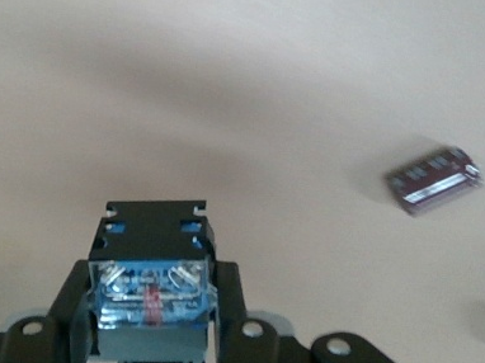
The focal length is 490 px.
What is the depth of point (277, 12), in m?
0.341
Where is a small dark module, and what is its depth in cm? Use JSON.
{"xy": [434, 178], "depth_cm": 32.9}
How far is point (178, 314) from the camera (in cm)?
13.8
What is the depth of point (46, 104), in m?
0.363
